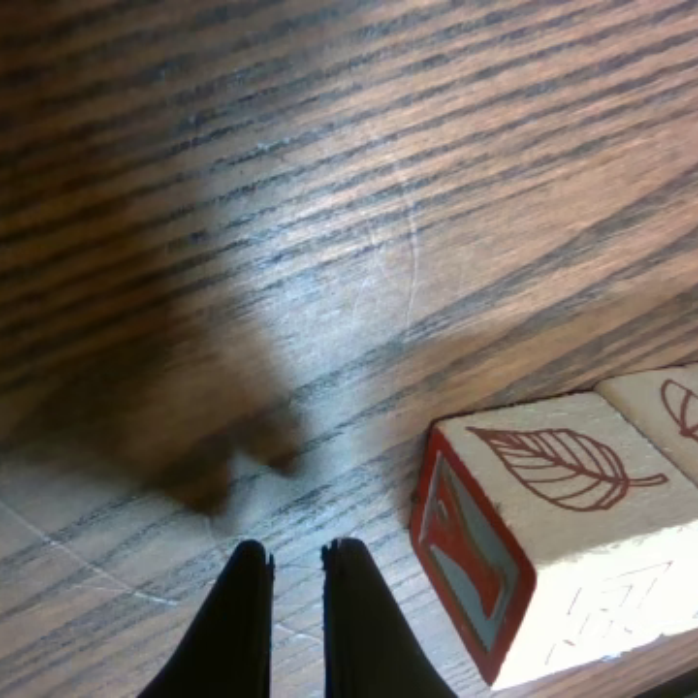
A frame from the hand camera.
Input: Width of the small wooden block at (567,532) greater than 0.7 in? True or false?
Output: True.
